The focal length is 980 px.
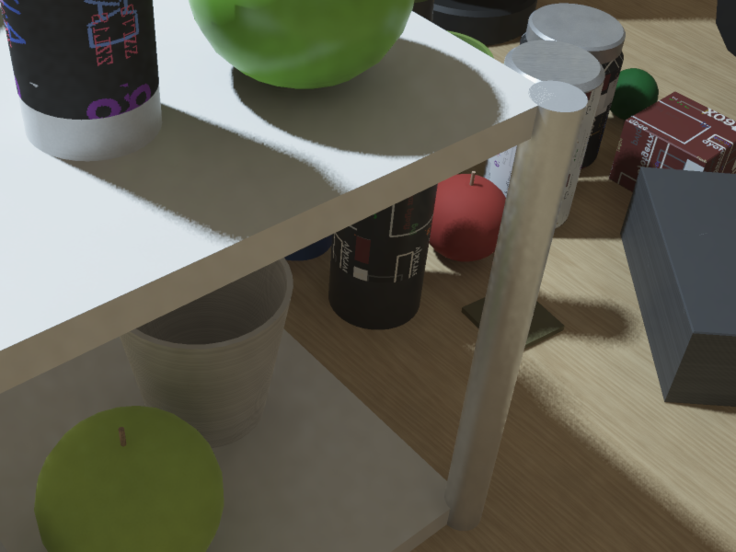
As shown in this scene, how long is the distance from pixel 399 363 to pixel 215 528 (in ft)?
0.612

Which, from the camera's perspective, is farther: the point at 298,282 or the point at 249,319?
the point at 298,282

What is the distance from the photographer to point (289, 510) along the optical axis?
496 millimetres

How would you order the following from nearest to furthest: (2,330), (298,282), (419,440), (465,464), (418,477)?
(2,330) < (465,464) < (418,477) < (419,440) < (298,282)

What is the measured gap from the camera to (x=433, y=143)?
1.054ft

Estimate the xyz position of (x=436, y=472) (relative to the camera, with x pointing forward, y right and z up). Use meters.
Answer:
(0.520, 0.036, -0.104)

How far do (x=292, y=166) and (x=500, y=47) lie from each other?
641 mm

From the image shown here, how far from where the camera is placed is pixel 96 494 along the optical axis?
0.410 m

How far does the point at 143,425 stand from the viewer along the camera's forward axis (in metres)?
0.434

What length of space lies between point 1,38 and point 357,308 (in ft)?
0.997

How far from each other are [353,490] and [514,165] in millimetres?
216

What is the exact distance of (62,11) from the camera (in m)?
0.267

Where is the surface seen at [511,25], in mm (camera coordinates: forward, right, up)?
(897, 131, 229)

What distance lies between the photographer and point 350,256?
0.585 m

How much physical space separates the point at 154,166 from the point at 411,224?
28.0 cm

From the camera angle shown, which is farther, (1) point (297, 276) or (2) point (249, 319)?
(1) point (297, 276)

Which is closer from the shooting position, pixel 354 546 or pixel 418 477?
pixel 354 546

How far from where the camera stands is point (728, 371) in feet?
1.867

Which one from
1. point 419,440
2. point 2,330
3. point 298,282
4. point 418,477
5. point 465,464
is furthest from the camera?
point 298,282

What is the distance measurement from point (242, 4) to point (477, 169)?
0.475 meters

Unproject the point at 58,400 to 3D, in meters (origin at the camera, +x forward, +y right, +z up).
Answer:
(0.538, -0.170, -0.068)

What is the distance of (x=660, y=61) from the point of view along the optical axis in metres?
0.907

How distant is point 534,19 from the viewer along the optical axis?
0.711m
